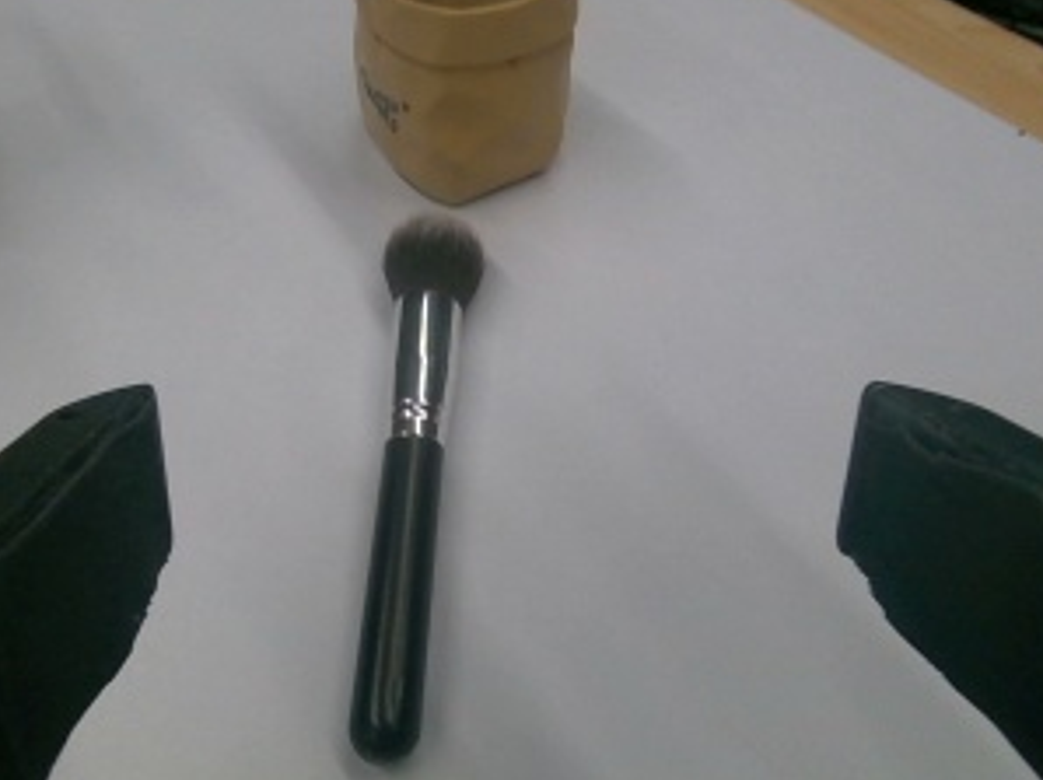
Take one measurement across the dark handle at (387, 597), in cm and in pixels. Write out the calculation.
Physical size ≈ 1.5 cm
Endpoints: (365, 595), (428, 603)
Size in pixels = √((428 − 365)² + (603 − 595)²) = 64 px
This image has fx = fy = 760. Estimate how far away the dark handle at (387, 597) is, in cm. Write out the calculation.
Distance = focal length × physical size ÷ size in pixels = 760 × 1.5 ÷ 64 = 17.8 cm
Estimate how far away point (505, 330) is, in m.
0.250
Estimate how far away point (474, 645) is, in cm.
19.1
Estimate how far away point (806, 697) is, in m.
0.182
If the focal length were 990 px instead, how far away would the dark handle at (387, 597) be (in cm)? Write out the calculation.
Distance = focal length × physical size ÷ size in pixels = 990 × 1.5 ÷ 64 = 23.2 cm
